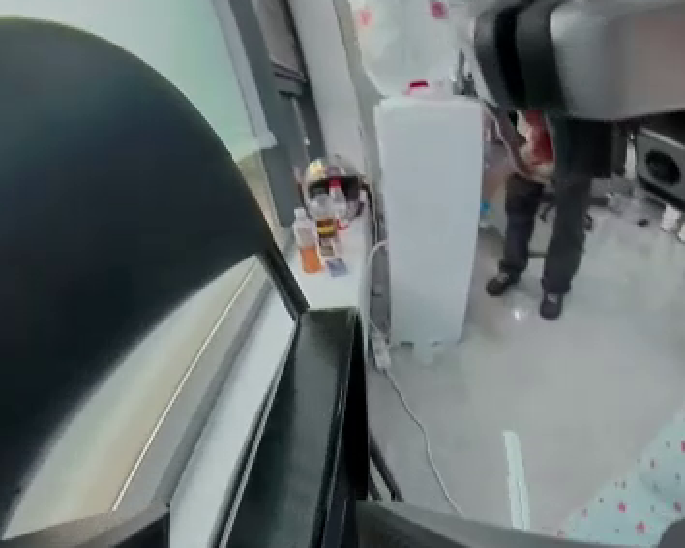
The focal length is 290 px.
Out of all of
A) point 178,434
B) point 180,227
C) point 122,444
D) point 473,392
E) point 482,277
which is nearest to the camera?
point 180,227

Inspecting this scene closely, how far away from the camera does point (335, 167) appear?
1261 millimetres

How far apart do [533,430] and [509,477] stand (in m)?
0.18

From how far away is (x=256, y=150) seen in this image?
103.6cm

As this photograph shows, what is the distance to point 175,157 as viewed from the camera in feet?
0.51

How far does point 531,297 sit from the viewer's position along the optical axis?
130.6 cm

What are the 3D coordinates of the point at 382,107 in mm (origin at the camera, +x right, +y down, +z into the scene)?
(113, -431, 770)

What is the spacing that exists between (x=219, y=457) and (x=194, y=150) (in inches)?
18.50

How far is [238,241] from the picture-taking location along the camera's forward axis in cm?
19.8

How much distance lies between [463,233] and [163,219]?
0.87m

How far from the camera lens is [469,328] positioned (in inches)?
45.34

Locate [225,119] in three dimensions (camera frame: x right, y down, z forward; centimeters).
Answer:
(-32.3, -48.5, 83.6)

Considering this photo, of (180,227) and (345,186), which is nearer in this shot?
(180,227)

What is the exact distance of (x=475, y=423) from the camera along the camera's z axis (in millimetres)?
807

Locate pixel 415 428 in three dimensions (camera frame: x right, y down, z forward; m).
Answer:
(0.235, 0.444, 0.801)

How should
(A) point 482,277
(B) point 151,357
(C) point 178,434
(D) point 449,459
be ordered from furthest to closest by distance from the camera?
1. (A) point 482,277
2. (D) point 449,459
3. (B) point 151,357
4. (C) point 178,434

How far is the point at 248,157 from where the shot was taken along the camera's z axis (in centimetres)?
99.5

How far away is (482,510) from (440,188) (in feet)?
2.76

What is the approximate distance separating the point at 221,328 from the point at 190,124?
568mm

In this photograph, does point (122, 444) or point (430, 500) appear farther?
point (430, 500)

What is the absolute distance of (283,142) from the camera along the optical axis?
1.11 m

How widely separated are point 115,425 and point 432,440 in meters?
0.81

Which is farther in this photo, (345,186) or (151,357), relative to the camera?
(345,186)
